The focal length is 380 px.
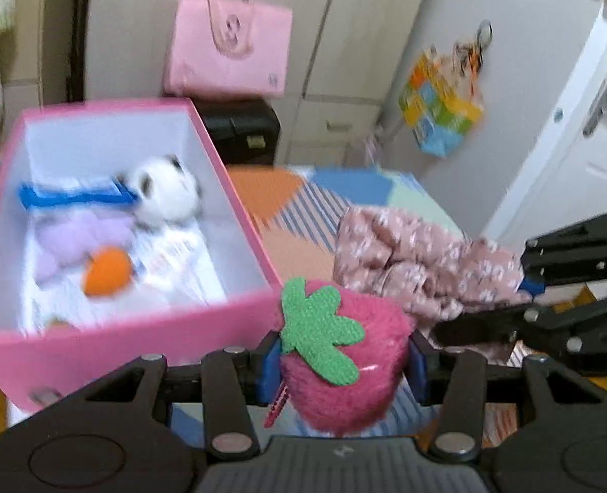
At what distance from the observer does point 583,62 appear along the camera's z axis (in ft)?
2.067

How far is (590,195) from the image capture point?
0.981m

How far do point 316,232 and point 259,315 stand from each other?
23.1 cm

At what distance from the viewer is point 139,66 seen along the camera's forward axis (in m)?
0.896

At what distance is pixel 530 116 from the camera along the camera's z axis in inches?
30.78

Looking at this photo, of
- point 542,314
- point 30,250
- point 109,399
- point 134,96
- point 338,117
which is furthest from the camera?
point 338,117

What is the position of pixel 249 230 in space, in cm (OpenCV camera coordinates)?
(-3.8, -1.2, 26.9)

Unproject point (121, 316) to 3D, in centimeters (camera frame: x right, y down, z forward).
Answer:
(-15.4, 5.8, 29.2)

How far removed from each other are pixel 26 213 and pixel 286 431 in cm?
33.2

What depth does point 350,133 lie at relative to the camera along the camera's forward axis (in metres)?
1.381

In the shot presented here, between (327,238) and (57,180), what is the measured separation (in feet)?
1.100

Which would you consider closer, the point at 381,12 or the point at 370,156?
the point at 381,12

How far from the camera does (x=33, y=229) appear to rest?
30.9 centimetres

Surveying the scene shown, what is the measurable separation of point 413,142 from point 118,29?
99.0 centimetres

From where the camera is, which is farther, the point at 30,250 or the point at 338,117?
the point at 338,117

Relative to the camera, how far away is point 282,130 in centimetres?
125.1

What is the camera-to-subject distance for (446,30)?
1.010 metres

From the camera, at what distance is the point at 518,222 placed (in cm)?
98.4

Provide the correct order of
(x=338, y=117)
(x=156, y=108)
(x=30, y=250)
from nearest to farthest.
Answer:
(x=30, y=250), (x=156, y=108), (x=338, y=117)

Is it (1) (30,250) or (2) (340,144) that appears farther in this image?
(2) (340,144)

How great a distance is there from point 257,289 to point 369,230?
97 millimetres

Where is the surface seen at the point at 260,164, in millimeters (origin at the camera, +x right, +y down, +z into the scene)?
(-119, -224, 1020)

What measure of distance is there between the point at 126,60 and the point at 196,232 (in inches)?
30.30
